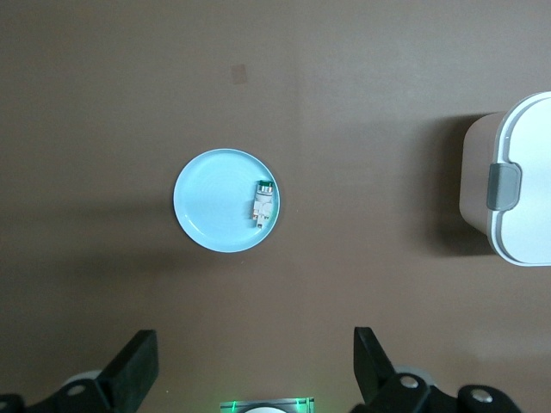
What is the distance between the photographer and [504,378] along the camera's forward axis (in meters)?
0.689

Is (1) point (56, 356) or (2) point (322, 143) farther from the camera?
(1) point (56, 356)

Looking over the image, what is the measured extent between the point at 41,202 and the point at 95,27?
0.316 m

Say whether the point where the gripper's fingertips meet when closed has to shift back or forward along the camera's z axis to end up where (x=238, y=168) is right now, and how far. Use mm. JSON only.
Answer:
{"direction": "forward", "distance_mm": 418}

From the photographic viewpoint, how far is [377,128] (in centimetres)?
57.6

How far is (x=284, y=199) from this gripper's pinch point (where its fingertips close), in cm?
44.5

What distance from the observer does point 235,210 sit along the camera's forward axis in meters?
0.599

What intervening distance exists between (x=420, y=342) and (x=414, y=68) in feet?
1.711

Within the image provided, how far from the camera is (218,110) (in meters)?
0.565

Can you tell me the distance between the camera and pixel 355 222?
612 millimetres

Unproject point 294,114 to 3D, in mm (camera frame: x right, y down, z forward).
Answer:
(28, -164, 568)

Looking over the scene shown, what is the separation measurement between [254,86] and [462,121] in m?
0.364

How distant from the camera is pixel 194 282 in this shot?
0.633 meters

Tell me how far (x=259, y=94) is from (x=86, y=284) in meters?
0.480

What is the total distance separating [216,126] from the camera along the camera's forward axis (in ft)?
1.873

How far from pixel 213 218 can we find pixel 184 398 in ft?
1.306

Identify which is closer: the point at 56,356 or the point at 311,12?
the point at 311,12

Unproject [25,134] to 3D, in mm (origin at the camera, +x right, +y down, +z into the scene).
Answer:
(-435, -130, 569)

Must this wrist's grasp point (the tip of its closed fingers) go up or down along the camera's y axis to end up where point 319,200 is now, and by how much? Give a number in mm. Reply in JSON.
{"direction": "up", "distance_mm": 78}

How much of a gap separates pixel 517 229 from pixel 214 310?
52.1cm

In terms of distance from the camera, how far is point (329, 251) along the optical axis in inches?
24.56

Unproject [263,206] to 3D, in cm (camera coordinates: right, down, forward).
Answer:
(-2.6, -0.7, 56.8)

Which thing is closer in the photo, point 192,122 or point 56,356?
point 192,122

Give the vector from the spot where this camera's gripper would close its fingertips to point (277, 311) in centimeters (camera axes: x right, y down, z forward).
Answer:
(0.9, 13.7, 48.6)

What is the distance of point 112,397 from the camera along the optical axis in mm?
111
